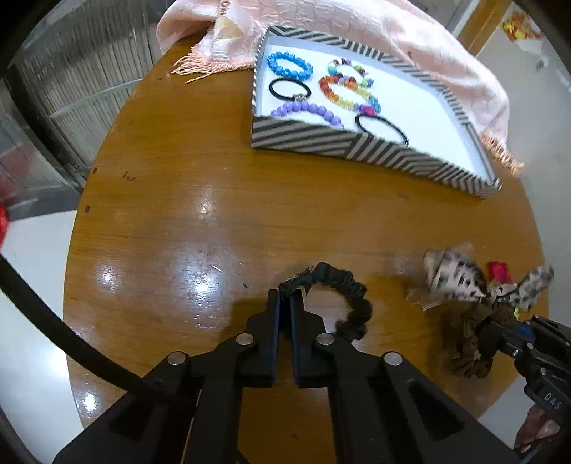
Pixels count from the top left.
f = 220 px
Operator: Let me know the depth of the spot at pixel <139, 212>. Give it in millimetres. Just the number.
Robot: 138
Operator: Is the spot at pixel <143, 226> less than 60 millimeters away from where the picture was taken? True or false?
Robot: False.
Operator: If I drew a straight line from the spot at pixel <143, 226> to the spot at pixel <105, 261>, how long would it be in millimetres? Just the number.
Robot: 42
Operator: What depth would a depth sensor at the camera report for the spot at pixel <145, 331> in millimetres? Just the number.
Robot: 115
